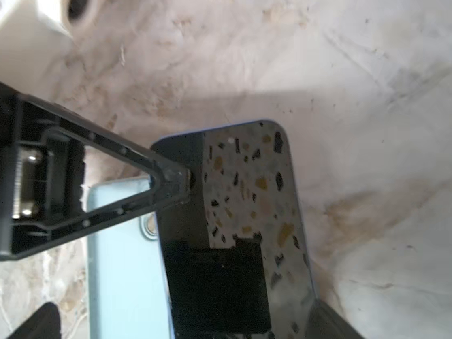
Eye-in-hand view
Relative to my fingers, the phone at (256, 193) is on my right.
The lateral correction needed for the pale blue case at (125, 277) is to the left.
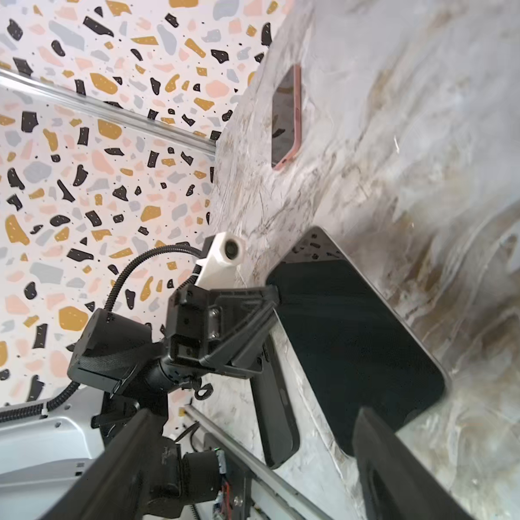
Relative to my fingers, the phone at (355, 342) is on my right.
